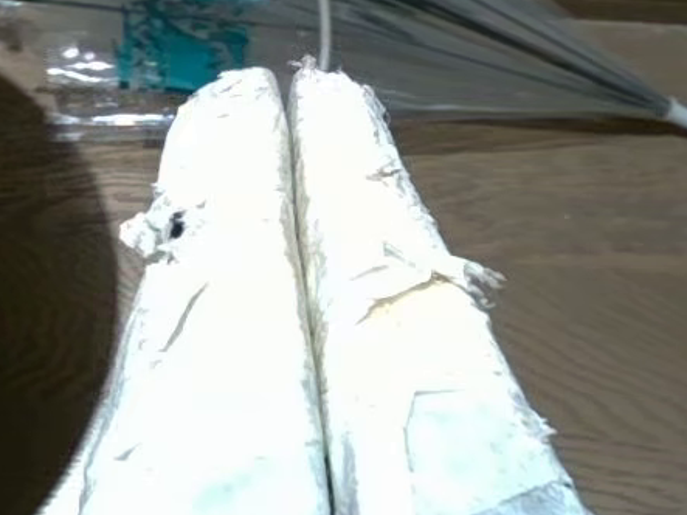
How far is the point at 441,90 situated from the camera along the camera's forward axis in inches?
32.45

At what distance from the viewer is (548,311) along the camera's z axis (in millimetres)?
798

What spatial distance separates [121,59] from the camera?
31.13 inches

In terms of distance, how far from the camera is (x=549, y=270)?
2.646 ft

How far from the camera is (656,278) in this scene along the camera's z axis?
0.812 m

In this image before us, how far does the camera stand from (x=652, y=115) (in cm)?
84.5

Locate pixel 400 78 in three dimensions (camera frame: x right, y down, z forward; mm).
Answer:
(44, -146, 814)

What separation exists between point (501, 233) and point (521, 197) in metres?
0.035

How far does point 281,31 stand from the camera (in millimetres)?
792

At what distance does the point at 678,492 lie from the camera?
0.769 meters

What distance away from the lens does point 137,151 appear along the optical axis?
783 mm

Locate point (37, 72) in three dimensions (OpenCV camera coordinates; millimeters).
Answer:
(-255, -153, 791)

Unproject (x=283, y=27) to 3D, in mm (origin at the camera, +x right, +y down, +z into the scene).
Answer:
(-50, -184, 785)
